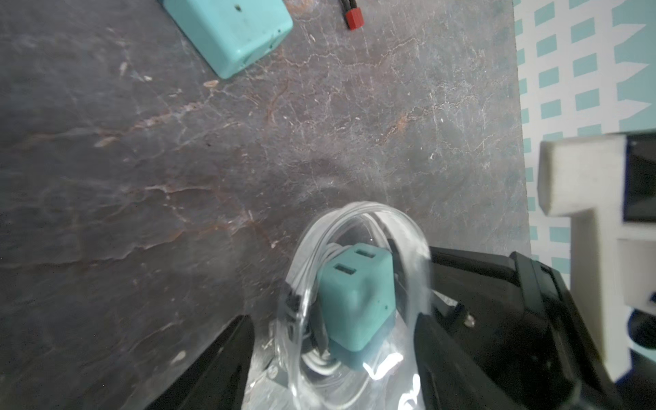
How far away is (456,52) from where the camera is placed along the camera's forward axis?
0.28 meters

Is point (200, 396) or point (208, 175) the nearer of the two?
point (200, 396)

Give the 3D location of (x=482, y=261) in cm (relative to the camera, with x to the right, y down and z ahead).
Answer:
(9.4, 3.7, 14.3)

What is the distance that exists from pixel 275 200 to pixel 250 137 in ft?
0.11

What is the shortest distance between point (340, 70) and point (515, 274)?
0.532 feet

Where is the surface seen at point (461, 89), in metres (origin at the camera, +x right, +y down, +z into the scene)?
(0.164, -0.129, 0.288)

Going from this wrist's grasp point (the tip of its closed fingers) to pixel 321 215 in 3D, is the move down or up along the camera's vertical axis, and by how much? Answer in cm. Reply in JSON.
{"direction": "up", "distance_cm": 4.1}

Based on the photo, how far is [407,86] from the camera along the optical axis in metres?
0.21

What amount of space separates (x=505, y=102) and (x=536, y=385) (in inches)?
17.48

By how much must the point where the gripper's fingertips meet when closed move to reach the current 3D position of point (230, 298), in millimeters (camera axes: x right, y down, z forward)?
(-48, -6, 15)

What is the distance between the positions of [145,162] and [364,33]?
0.17 meters

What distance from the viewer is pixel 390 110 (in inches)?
7.68

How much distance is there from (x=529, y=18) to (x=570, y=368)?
66.1 centimetres

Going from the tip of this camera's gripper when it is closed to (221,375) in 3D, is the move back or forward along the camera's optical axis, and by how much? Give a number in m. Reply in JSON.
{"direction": "back", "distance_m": 0.023}

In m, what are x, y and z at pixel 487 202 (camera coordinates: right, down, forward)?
(0.221, 0.005, 0.325)

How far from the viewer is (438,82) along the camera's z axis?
0.819 feet

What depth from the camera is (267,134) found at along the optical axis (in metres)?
0.12

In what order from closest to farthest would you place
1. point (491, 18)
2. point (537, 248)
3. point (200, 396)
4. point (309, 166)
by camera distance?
point (200, 396) < point (309, 166) < point (491, 18) < point (537, 248)

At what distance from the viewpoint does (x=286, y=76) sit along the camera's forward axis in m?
0.13

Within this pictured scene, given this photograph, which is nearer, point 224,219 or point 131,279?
point 131,279

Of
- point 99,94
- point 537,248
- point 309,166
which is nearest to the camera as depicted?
point 99,94

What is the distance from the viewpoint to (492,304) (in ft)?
0.37

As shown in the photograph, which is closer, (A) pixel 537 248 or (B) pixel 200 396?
(B) pixel 200 396

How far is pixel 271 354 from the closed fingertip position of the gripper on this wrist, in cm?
4.9

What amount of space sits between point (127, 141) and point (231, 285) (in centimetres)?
7.1

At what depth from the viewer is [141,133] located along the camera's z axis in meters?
0.09

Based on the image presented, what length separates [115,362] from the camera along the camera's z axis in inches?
3.33
